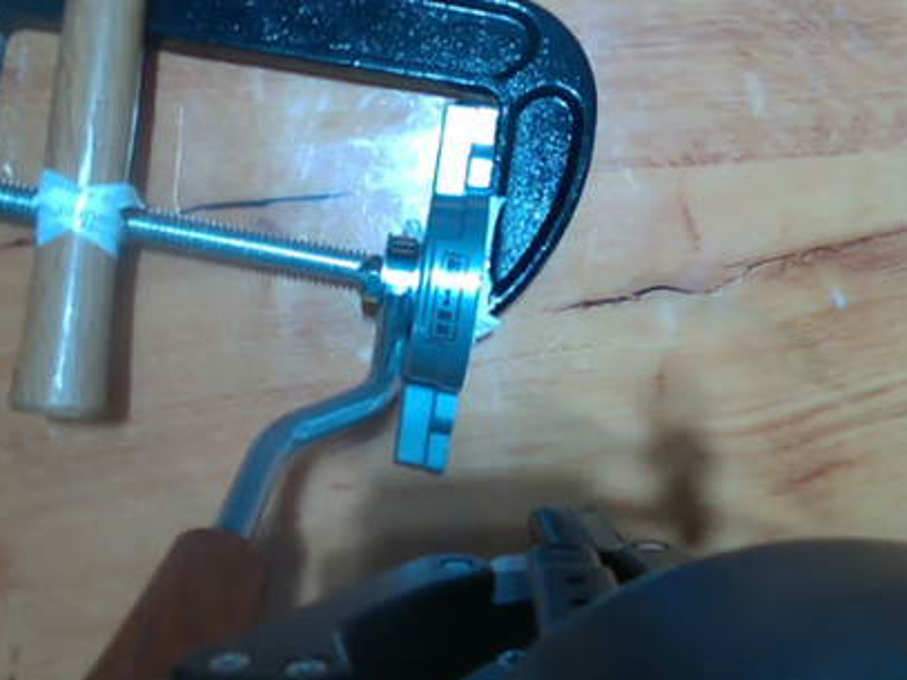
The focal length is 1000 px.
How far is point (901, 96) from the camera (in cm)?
43.6
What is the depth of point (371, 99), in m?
0.443
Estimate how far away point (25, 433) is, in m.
0.443
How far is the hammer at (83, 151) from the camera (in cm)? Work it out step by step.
True size ≈ 3.1 cm
Endpoints: (47, 147), (128, 158)
Apparent size = √((128 - 47)² + (158 - 147)²) = 82 px
Distance = focal length × true size / apparent size = 1000 × 3.1 / 82 = 37.8 cm
